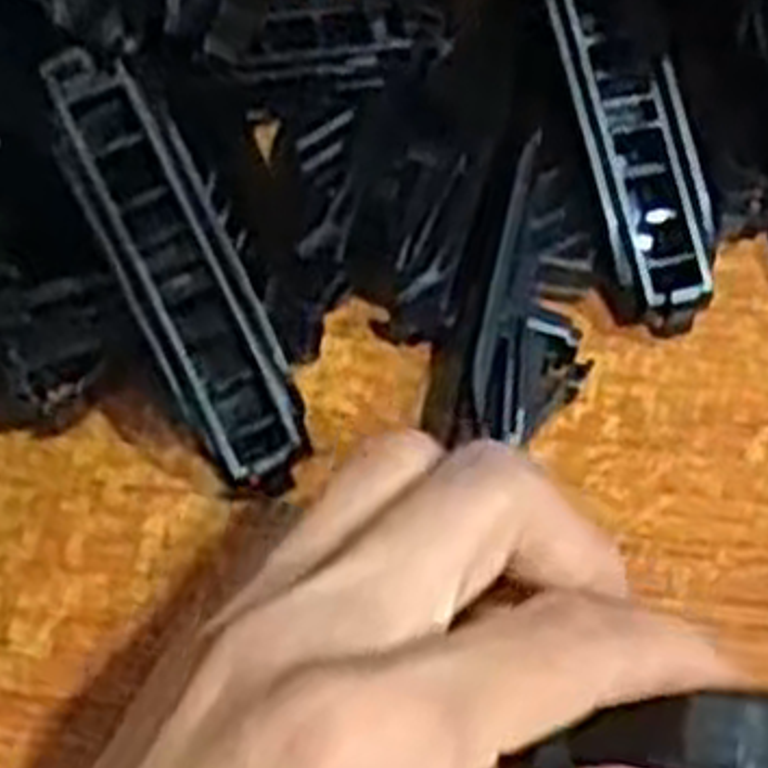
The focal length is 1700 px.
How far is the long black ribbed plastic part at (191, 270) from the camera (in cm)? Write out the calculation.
Edge pixels: (68, 46), (283, 489)
True size ≈ 8.2 cm
Size in pixels = √((283 - 68)² + (489 - 46)²) = 492 px
Depth = focal length × true size / size in pixels = 1700 × 8.2 / 492 = 28.3 cm
